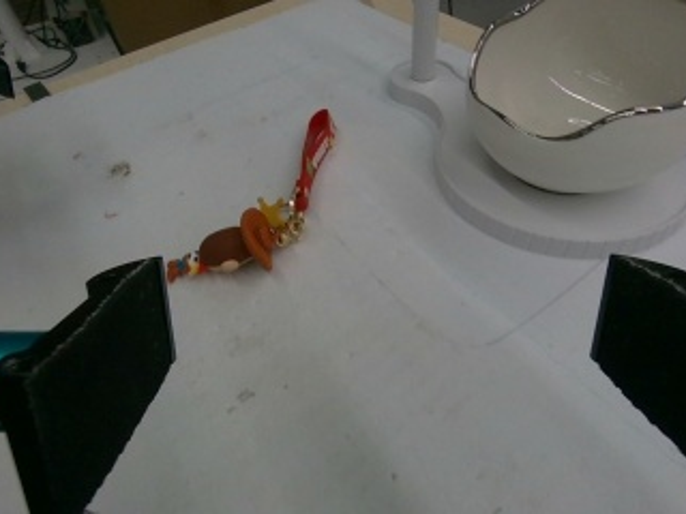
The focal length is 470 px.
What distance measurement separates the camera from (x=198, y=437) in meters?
0.225

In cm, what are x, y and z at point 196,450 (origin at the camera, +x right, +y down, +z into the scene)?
(-7.1, 9.3, 22.1)

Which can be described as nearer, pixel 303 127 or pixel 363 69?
pixel 303 127

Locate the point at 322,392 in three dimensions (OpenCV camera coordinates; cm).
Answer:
(-1.0, 6.9, 23.5)

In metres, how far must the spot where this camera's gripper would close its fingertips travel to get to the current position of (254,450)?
0.145

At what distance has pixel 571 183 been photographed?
266 millimetres

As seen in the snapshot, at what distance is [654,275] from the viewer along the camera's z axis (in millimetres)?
81

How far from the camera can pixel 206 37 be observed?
564 mm

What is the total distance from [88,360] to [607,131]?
0.247m

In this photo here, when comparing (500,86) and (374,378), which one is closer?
(374,378)

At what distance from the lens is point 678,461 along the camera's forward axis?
20.2 centimetres

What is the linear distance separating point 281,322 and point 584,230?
184mm

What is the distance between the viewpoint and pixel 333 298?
0.897ft

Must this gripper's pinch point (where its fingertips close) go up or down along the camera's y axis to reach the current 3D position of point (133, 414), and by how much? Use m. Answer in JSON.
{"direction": "down", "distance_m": 0.020}

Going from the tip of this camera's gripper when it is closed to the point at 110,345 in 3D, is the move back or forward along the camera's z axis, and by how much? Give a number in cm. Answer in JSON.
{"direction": "back", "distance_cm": 4.4}

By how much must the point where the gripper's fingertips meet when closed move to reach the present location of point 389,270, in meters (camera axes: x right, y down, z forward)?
(0.022, 0.002, 0.171)

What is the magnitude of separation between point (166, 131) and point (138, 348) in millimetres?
375

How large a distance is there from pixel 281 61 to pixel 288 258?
27.3 centimetres

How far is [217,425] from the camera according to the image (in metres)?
0.229

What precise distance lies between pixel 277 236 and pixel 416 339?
0.355 feet

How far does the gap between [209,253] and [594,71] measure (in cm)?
27.5

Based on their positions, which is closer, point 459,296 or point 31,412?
point 31,412

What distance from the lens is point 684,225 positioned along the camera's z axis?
28.7 centimetres

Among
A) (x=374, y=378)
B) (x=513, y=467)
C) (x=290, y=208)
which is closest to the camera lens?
(x=513, y=467)

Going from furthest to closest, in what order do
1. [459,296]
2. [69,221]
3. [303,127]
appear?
[303,127], [69,221], [459,296]

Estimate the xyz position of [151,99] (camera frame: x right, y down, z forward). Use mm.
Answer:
(-188, -154, 449)

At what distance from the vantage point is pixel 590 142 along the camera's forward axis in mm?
236
